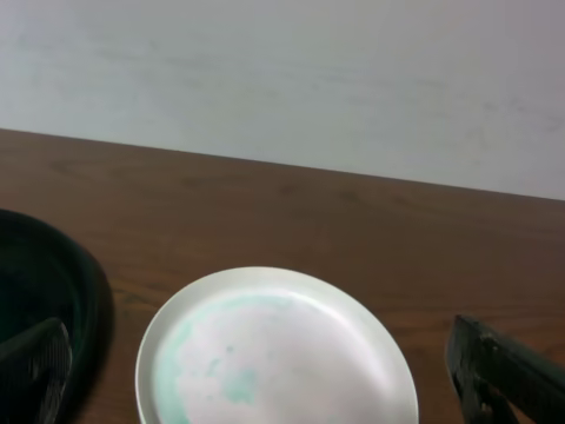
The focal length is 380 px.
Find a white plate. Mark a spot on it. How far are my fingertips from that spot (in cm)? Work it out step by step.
Where the fingertips would meet: pixel (250, 350), depth ≈ 9.5 cm
White plate: pixel (268, 352), depth ≈ 28.5 cm
Forward = object depth - fingertip depth = 28.5 - 9.5 = 19.0 cm
Right of the fingertips ≈ 1.4 cm
Down from the fingertips ≈ 7.1 cm
Straight-line distance = √(forward² + right² + down²) = √(19.0² + 1.4² + 7.1²) = 20.3 cm
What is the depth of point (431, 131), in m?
0.567
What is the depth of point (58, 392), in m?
0.089
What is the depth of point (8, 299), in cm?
31.3
